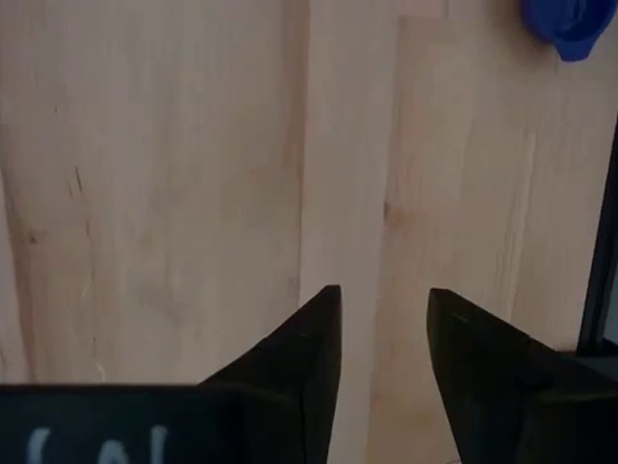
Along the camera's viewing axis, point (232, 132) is 21.4 centimeters out.
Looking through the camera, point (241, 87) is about 21.0 centimeters away.
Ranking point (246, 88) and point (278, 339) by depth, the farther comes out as point (246, 88).
